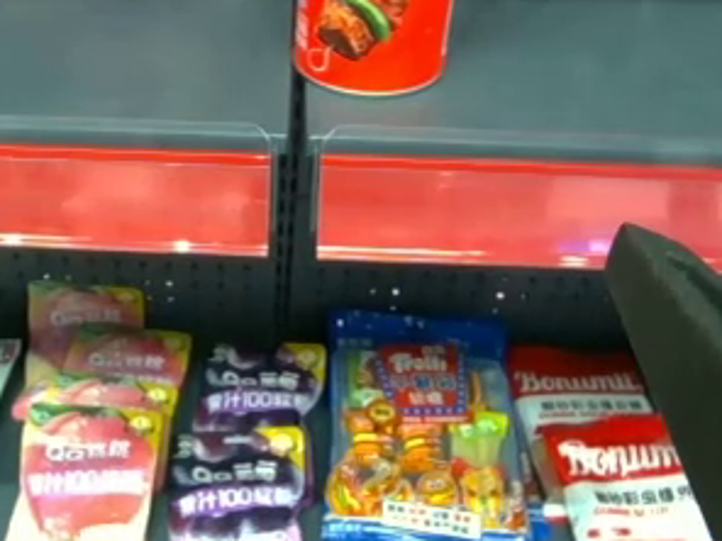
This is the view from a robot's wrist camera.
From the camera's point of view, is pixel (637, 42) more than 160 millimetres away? yes
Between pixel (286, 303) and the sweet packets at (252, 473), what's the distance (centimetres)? 17.7
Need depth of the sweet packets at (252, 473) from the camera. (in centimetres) 63.8
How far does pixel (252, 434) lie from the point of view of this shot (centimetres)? 66.1
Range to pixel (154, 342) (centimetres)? 71.7
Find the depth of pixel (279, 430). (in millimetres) 666
